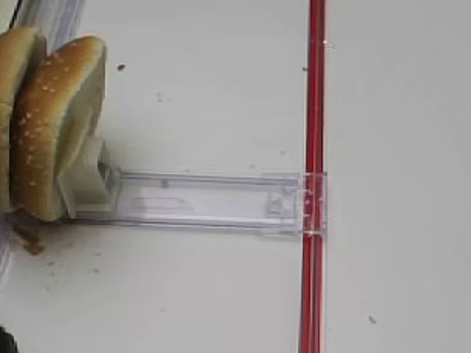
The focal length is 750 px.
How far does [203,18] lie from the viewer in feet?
1.639

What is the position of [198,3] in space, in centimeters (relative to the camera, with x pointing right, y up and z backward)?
(-2.5, 11.6, -50.9)

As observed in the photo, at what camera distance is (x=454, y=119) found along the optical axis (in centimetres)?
43.9

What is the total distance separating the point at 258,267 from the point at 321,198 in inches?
2.18

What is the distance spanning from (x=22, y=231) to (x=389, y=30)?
10.25 inches

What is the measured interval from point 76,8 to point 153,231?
189 mm

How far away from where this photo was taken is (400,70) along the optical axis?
1.526ft

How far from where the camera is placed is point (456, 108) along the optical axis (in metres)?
0.444

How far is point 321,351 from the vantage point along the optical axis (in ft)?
1.167

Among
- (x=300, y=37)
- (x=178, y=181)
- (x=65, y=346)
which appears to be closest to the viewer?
(x=65, y=346)

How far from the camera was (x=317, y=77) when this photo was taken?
464mm

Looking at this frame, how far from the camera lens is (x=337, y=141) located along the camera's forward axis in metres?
0.433

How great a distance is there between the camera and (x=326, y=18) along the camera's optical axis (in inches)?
19.51

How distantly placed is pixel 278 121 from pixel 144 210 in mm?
97

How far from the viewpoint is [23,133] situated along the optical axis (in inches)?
13.49

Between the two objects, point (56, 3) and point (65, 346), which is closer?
point (65, 346)

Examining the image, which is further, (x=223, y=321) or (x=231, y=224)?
(x=231, y=224)

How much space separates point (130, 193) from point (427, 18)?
0.751ft

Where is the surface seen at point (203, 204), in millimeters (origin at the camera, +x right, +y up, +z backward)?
(-18, -15, -410)

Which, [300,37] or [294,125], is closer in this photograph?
[294,125]

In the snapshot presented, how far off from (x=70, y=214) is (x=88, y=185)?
0.069ft

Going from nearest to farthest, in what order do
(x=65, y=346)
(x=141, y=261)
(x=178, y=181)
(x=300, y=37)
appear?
(x=65, y=346) → (x=141, y=261) → (x=178, y=181) → (x=300, y=37)

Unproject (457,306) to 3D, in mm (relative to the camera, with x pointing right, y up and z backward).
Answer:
(110, -64, -367)
